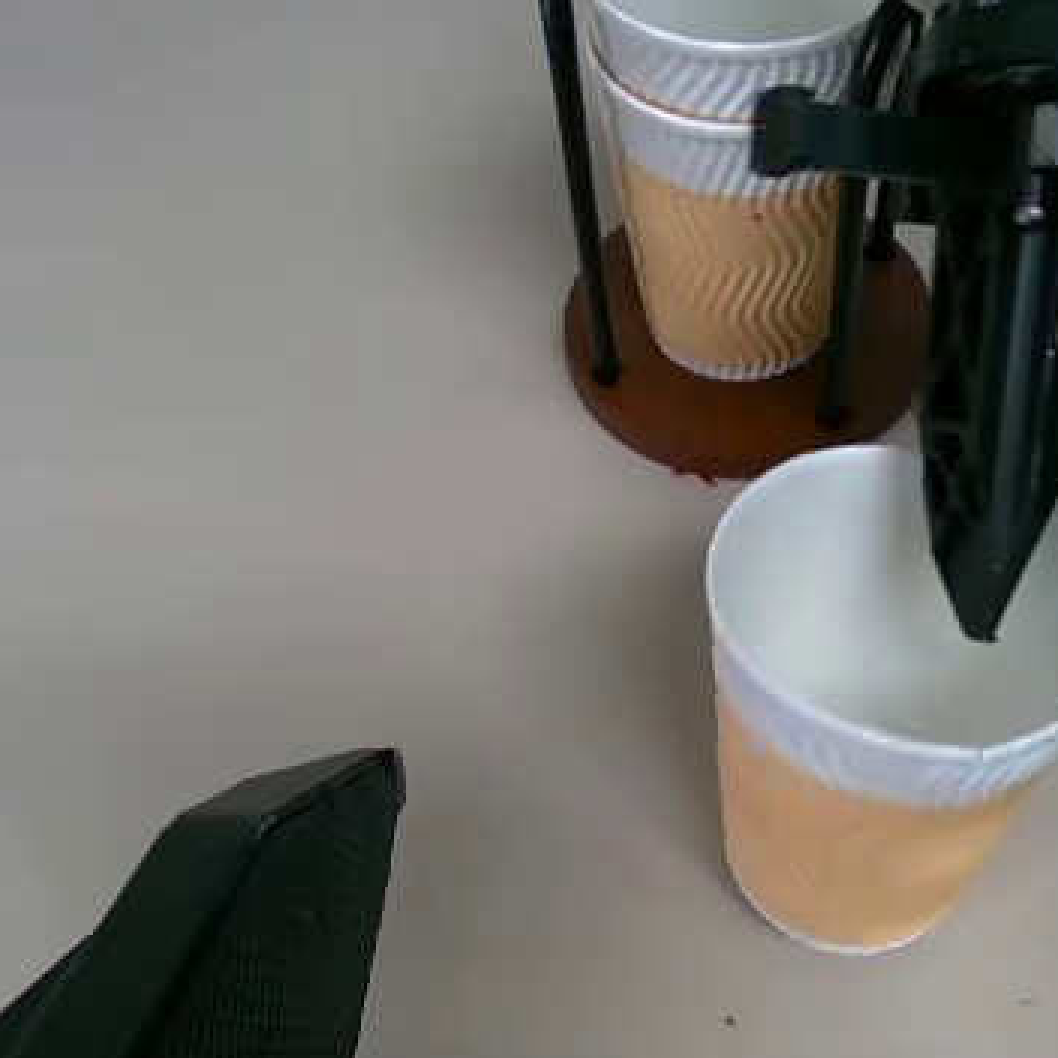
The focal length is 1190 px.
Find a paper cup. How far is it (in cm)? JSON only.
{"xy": [888, 740], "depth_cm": 17.3}
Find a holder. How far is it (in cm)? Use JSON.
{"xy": [686, 422], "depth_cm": 31.7}
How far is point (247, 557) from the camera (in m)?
0.312
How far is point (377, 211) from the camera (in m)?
0.366
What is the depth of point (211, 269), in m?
0.358
